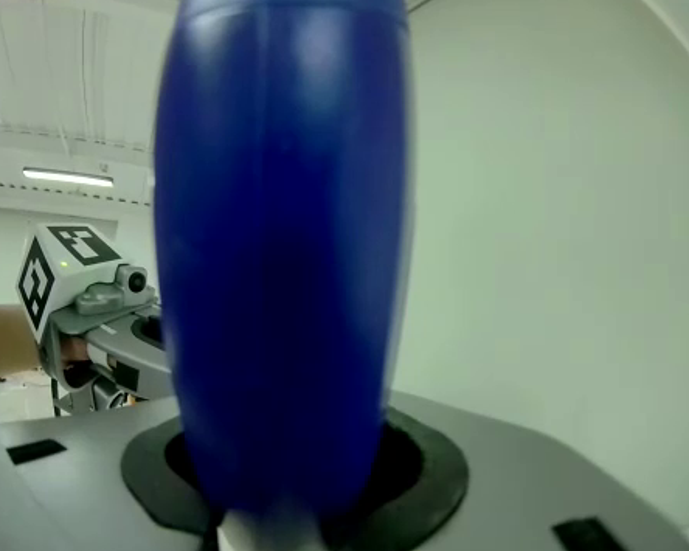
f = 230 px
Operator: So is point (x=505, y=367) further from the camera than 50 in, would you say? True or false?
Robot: False.
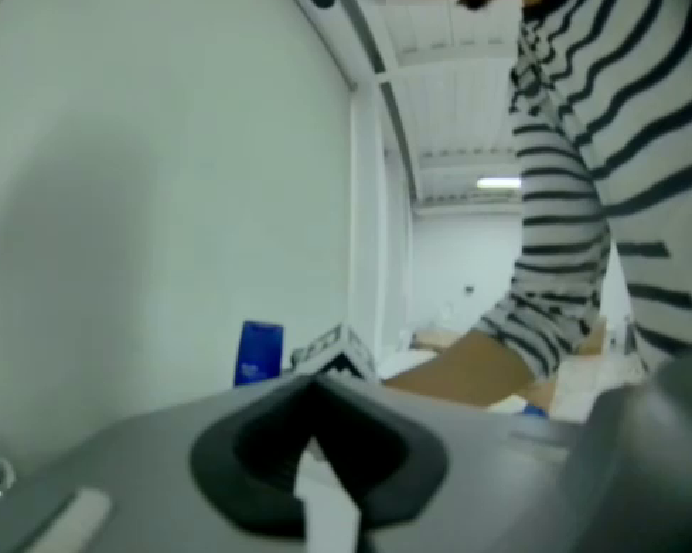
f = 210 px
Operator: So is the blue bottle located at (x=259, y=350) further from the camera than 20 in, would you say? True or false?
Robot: False.
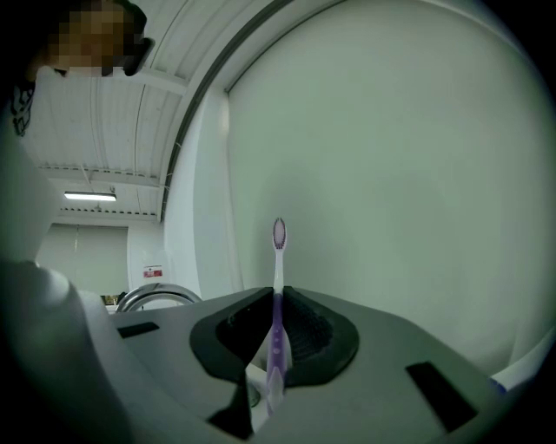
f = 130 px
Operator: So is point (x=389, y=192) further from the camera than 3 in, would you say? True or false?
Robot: True.
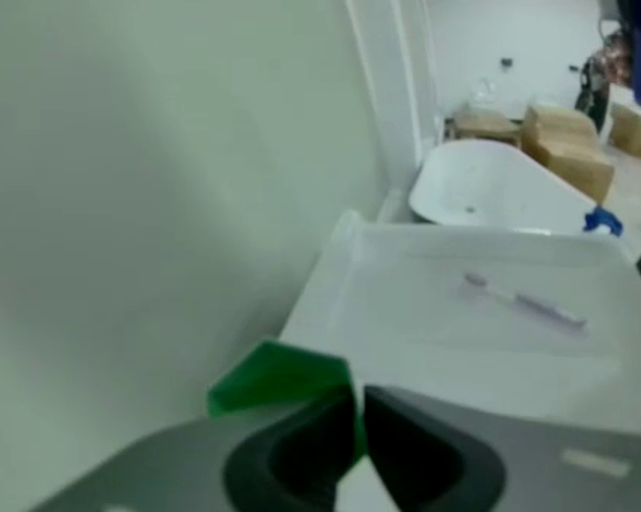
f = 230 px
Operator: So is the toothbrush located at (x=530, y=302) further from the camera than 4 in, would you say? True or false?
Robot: True.
